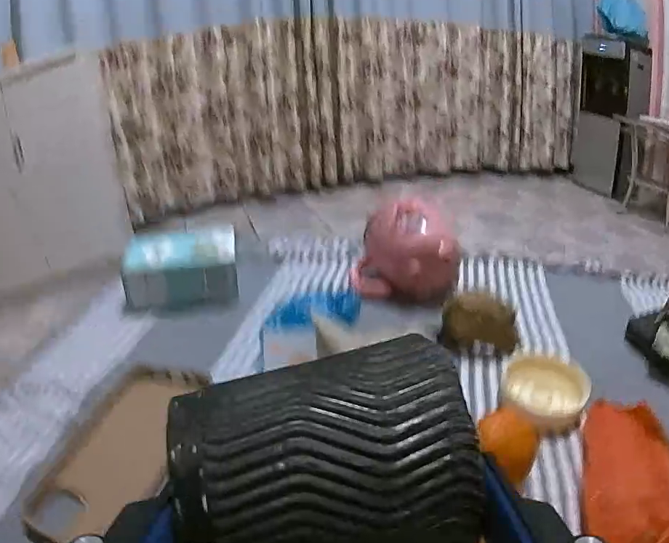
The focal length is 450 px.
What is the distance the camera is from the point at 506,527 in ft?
0.254

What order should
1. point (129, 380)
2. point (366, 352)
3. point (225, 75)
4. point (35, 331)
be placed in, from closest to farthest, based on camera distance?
1. point (366, 352)
2. point (129, 380)
3. point (35, 331)
4. point (225, 75)

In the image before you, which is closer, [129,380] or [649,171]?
[129,380]

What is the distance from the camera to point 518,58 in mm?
2379

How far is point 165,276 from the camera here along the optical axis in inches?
15.09

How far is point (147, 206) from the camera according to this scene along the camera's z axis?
2131 mm

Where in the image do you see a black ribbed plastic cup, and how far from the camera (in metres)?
[327,464], 0.088 metres

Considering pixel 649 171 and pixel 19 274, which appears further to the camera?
pixel 649 171

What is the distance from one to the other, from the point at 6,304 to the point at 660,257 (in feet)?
9.216

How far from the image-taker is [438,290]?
1.257 ft

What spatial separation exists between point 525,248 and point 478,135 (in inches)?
46.79

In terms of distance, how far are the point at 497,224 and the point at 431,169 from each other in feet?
2.692

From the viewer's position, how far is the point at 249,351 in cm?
33.6

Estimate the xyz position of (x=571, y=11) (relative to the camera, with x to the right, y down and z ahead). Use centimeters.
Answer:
(153.4, -178.9, 230.3)

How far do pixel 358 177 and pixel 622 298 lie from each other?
219.5cm

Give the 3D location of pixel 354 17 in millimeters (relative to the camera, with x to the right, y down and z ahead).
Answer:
(102, -1347, 2083)

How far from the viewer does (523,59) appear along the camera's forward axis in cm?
238.3

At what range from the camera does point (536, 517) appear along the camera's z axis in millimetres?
73
